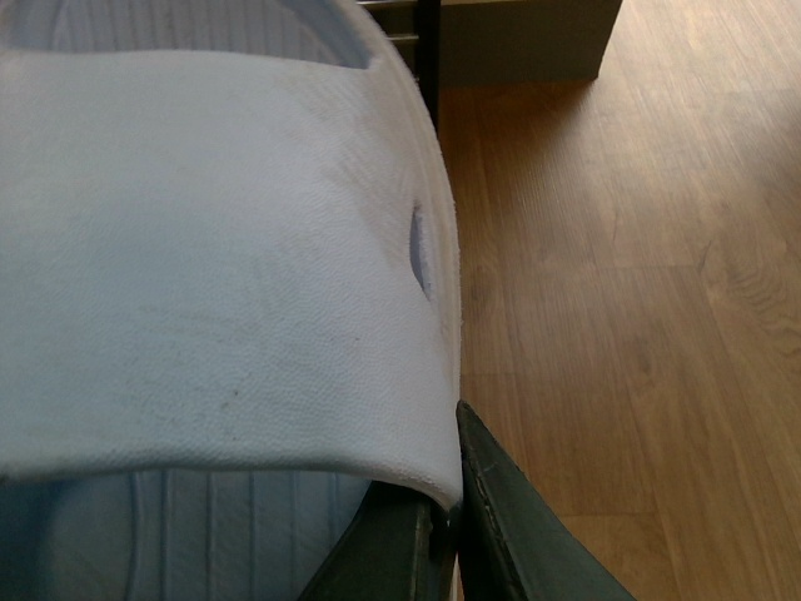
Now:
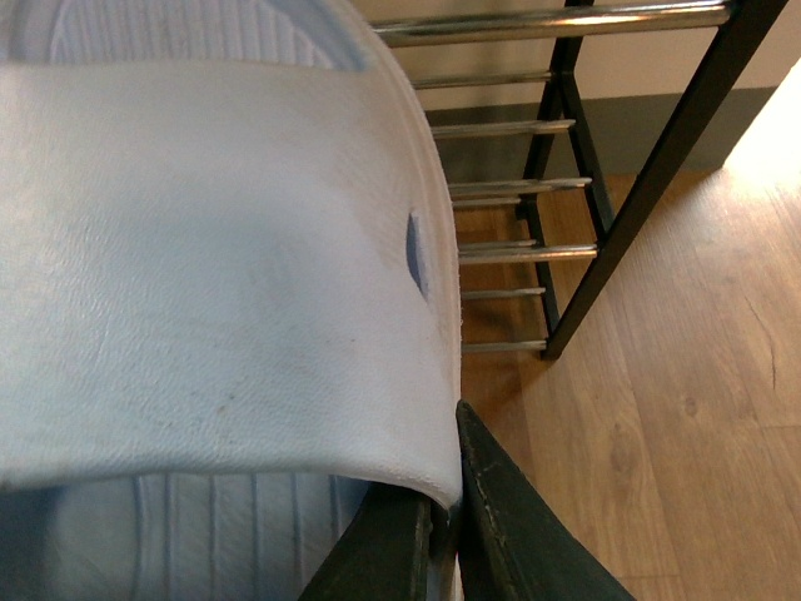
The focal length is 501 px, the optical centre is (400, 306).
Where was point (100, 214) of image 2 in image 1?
moved
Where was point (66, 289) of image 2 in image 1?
moved
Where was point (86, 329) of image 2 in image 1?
moved
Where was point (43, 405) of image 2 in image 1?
moved
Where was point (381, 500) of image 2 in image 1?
on the gripper
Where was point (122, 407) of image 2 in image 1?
moved
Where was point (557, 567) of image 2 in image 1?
on the gripper
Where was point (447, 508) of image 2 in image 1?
on the gripper
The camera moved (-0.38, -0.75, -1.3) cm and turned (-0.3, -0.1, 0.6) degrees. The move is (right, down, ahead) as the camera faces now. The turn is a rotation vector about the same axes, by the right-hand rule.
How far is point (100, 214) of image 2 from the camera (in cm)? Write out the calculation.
Same point in image 1: it moved, so can't triangulate
Estimated depth ≈ 6.8 cm
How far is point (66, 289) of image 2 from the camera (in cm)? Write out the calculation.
Same point in image 1: it moved, so can't triangulate
Estimated depth ≈ 6.4 cm
